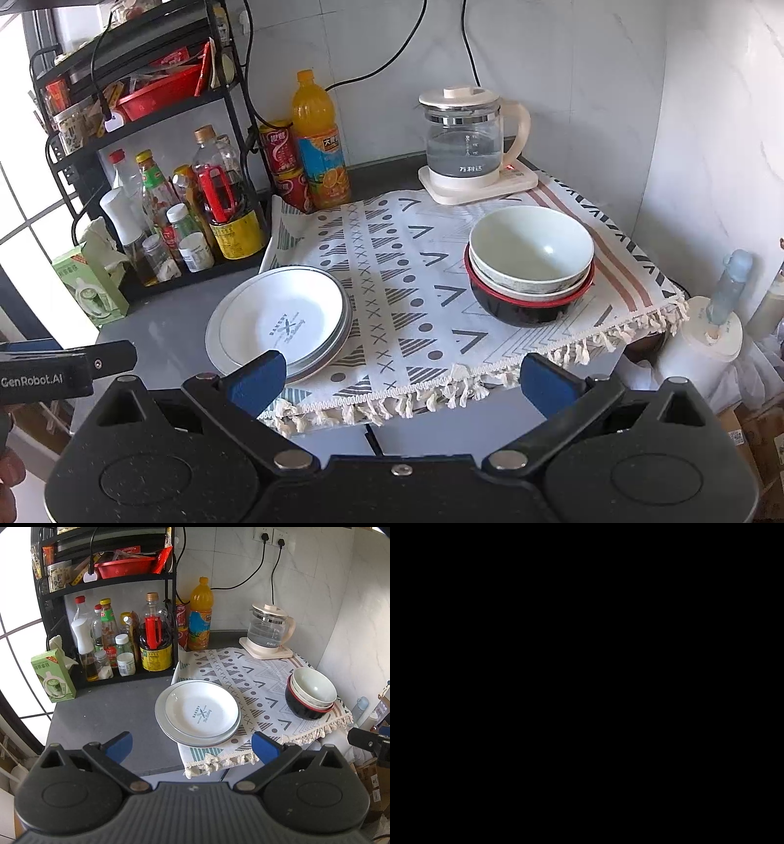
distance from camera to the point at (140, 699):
504 mm
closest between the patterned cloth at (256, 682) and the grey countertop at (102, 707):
the grey countertop
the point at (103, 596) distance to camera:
516 mm
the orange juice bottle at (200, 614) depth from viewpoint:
596 mm
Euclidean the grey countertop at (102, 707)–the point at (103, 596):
379 mm
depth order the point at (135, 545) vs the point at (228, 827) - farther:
the point at (135, 545)
